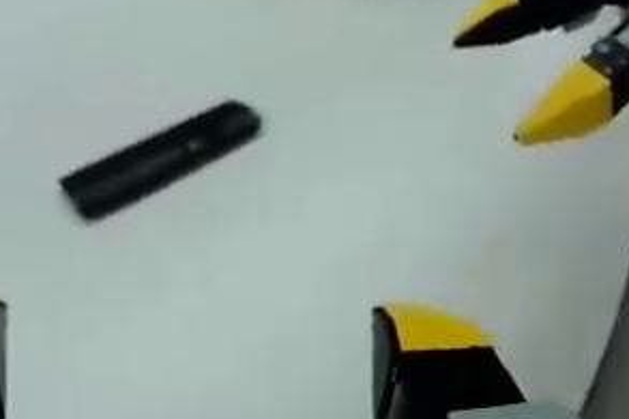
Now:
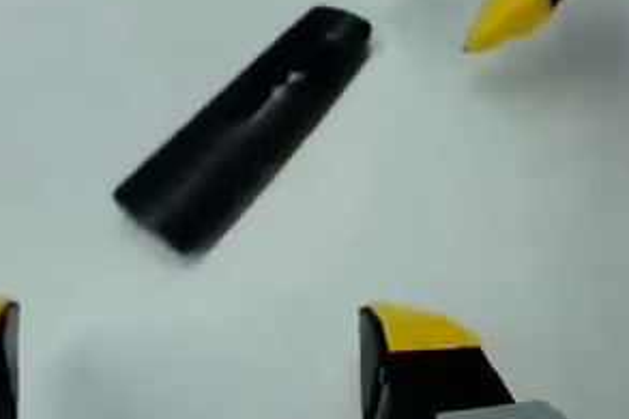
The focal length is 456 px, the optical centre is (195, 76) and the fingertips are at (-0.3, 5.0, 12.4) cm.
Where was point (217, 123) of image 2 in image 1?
[134, 160]
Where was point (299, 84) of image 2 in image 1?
[196, 151]
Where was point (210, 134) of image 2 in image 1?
[127, 165]
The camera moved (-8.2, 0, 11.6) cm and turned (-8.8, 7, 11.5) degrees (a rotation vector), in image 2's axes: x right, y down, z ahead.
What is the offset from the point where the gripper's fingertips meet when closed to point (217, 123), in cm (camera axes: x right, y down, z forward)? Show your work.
In image 1: (134, 160)
Lens distortion: small
Without the rotation = (134, 160) rotated by (8.8, -7, -11.5) degrees = (89, 107)
Shift in x = 89 − 217 = -128 px
Pixels from centre = 89 − 195 = -106 px
Depth = (focal length × move right − pixels from centre × move ahead) ÷ shift = (456 × (-8.2) − (-106) × 11.6) ÷ (-128) = (-3739.2 − (-1229.6)) ÷ (-128) = -2509.6 ÷ (-128) = 19.6 cm
Right of the camera = (x − centre x) × depth ÷ focal length = (217 − 195) × 19.6 ÷ 456 = 0.9 cm
Down from the camera = (y − centre y) × depth ÷ focal length = (123 − 76) × 19.6 ÷ 456 = 2.0 cm
From the fingertips = (right, down, depth) − fingertips = (0.9, 2.0, 19.6) − (-0.3, 5.0, 12.4) = (1.2, -3.0, 7.2) cm
Between the fingers? no
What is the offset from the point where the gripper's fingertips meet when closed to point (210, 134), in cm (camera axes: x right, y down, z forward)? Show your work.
In image 1: (127, 165)
Lens distortion: small
Without the rotation = (127, 165) rotated by (8.8, -7, -11.5) degrees = (83, 113)
Shift in x = 83 − 210 = -127 px
Pixels from centre = 83 − 195 = -112 px
Depth = (focal length × move right − pixels from centre × move ahead) ÷ shift = (456 × (-8.2) − (-112) × 11.6) ÷ (-127) = (-3739.2 − (-1299.2)) ÷ (-127) = -2440 ÷ (-127) = 19.2 cm
Right of the camera = (x − centre x) × depth ÷ focal length = (210 − 195) × 19.2 ÷ 456 = 0.6 cm
Down from the camera = (y − centre y) × depth ÷ focal length = (134 − 76) × 19.2 ÷ 456 = 2.4 cm
From the fingertips = (right, down, depth) − fingertips = (0.6, 2.4, 19.2) − (-0.3, 5.0, 12.4) = (0.9, -2.6, 6.8) cm
Between the fingers? no
